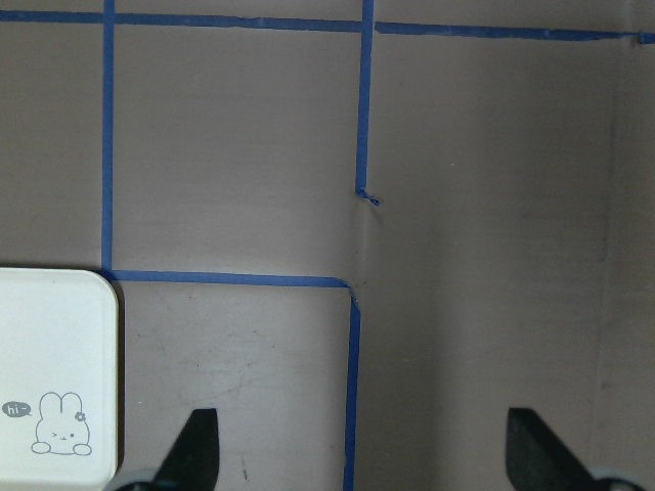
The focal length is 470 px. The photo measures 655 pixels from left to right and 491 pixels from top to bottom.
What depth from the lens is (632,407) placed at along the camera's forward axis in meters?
0.467

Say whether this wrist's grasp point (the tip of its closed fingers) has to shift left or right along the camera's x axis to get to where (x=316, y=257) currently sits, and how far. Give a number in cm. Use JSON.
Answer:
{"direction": "left", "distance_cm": 2.5}

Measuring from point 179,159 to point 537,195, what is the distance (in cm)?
34.2

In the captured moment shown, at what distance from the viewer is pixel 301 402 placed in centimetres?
46.6

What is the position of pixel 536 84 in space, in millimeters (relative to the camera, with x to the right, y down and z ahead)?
(194, -153, 445)

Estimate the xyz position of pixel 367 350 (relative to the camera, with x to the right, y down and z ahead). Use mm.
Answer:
(37, 100, 462)

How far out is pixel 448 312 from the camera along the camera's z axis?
1.508ft

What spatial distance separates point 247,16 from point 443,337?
1.167 feet

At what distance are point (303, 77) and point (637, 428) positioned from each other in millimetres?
473

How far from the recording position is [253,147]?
44.9 centimetres

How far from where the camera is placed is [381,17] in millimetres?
441

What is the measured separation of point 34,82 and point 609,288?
583 mm

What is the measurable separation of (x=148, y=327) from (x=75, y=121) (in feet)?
0.684

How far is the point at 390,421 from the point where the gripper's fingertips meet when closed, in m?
0.331

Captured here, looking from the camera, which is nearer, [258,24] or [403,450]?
[258,24]

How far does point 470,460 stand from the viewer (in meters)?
0.470

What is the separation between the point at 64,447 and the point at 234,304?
22.1cm

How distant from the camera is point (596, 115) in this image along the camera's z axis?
447mm

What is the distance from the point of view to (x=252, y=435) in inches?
18.43

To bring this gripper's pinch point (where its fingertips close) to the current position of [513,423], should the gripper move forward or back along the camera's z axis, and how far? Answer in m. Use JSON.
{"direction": "back", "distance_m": 0.020}

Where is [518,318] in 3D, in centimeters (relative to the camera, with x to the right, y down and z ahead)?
(18.3, 6.9, 46.0)

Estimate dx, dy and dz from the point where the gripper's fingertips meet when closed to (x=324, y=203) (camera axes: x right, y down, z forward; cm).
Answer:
(-1.7, -10.0, 29.3)

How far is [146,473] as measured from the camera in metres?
0.470
